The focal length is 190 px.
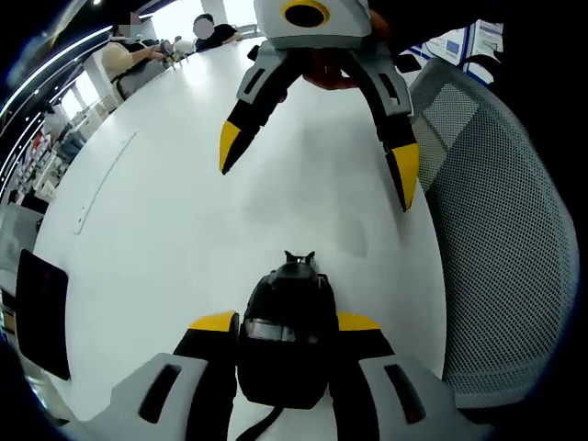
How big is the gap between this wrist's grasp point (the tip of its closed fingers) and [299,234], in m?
0.085

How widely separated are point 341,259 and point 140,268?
0.225 m

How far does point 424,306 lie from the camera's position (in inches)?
5.56

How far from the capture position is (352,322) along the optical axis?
9.2 cm

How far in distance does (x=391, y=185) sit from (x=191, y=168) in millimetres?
266

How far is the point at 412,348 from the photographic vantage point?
4.88 inches

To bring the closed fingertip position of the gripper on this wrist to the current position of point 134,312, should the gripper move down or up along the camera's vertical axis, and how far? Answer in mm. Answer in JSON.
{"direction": "down", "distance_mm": 41}

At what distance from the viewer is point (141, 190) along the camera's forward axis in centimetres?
23.5

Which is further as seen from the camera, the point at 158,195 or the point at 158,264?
the point at 158,195

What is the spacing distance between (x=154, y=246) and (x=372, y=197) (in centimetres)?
25.7

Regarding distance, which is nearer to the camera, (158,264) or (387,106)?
(387,106)

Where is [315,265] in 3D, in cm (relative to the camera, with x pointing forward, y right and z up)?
(16.9, 2.2, -3.6)

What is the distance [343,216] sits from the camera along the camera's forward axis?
0.627ft

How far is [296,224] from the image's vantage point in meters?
0.190

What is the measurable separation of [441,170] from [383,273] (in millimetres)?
175

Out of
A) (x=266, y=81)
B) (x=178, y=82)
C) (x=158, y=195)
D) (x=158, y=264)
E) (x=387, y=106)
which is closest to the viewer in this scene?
(x=387, y=106)

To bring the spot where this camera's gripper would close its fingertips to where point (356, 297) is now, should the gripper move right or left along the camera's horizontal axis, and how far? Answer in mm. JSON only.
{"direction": "right", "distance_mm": 53}

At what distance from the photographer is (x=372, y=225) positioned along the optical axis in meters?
0.184

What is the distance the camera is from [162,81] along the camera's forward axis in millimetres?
639

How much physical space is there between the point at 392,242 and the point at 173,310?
229mm

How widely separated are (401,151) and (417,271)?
0.118 meters

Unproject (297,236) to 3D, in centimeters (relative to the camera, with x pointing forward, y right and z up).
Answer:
(18.4, 0.6, -1.2)

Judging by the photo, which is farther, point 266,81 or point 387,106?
point 266,81

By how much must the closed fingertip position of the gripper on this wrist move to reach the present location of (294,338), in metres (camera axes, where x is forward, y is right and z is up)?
(-0.046, -0.002, 0.012)

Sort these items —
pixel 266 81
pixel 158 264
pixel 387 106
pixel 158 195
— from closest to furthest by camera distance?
pixel 387 106, pixel 266 81, pixel 158 264, pixel 158 195

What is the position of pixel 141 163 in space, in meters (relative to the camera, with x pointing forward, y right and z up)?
(0.270, -0.278, 0.112)

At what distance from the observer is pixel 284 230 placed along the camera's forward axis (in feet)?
0.618
